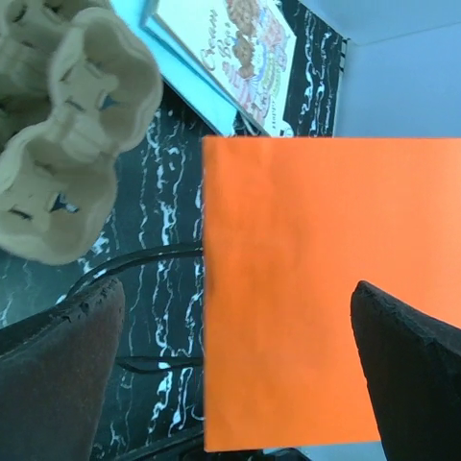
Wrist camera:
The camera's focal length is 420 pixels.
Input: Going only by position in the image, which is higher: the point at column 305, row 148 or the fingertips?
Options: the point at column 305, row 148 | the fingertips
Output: the point at column 305, row 148
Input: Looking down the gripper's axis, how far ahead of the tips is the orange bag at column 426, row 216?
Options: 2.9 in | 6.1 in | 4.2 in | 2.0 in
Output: 4.2 in
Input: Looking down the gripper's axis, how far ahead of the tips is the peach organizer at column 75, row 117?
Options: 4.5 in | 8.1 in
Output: 8.1 in
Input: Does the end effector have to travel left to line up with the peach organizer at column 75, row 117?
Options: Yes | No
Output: Yes
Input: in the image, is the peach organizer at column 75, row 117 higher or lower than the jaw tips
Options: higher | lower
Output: higher
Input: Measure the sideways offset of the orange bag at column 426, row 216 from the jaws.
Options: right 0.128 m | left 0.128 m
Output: right 0.128 m
